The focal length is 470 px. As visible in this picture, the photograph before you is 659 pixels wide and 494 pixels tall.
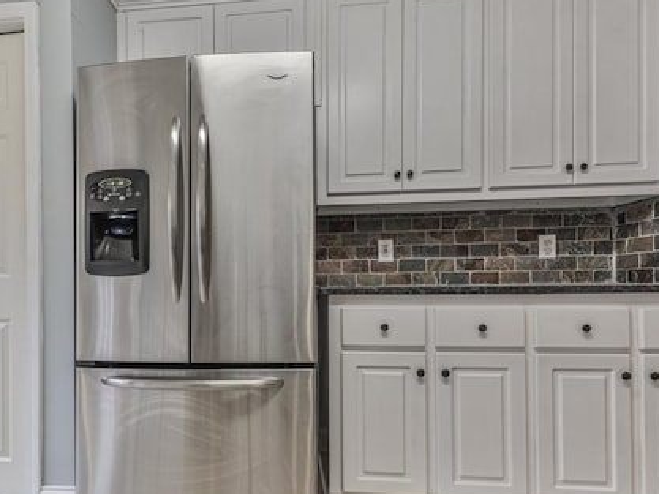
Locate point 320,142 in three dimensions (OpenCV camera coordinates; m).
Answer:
(-0.06, -0.51, 2.31)

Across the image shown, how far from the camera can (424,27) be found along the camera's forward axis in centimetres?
230

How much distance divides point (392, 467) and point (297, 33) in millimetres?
2005

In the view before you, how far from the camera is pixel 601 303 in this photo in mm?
1934

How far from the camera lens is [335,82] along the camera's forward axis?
230 cm

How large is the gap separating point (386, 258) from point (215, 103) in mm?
1250

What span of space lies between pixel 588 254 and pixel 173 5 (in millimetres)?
2462

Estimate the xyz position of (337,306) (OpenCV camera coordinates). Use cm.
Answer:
(2, 25, 193)

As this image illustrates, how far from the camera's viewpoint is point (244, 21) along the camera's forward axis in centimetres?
230

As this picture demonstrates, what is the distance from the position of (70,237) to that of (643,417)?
232 cm

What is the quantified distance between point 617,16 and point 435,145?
96 cm

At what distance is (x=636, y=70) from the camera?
7.55 ft

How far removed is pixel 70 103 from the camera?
1797 mm

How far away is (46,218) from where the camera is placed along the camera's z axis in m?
1.77

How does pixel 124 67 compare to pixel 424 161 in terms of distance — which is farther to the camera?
pixel 424 161

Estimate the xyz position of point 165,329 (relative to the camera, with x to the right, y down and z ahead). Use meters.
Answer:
(-0.61, 0.31, 1.65)

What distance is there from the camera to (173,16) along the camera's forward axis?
2.30 m

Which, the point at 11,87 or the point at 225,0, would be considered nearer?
the point at 11,87

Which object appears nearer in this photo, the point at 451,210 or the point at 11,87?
the point at 11,87

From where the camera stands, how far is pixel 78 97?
1.73 meters

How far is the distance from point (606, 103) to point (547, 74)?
28 cm
